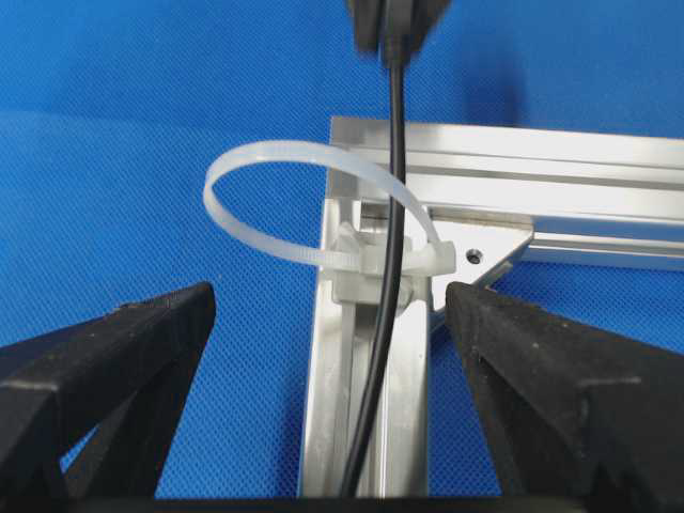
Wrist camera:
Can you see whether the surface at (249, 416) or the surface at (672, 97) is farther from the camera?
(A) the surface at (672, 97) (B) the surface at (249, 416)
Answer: (A) the surface at (672, 97)
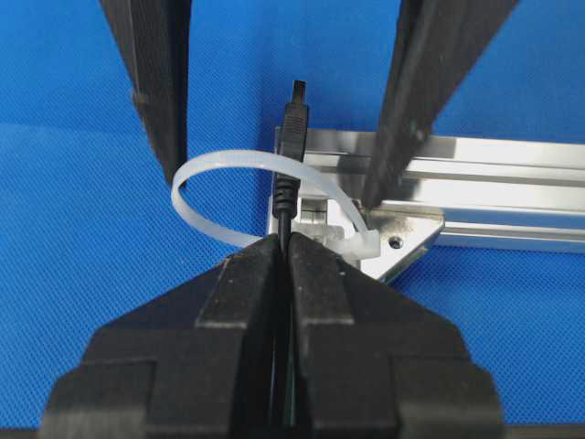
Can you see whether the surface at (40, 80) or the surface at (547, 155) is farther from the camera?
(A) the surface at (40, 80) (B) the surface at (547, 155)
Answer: (A) the surface at (40, 80)
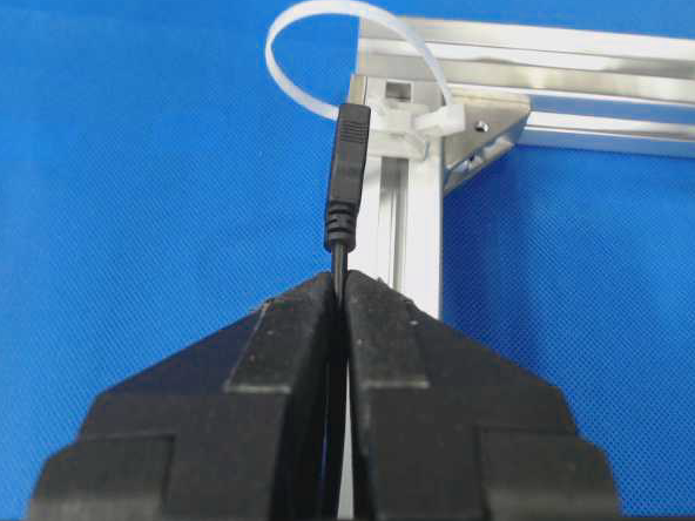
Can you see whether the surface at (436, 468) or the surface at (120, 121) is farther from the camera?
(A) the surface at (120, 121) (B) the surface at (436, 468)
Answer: (A) the surface at (120, 121)
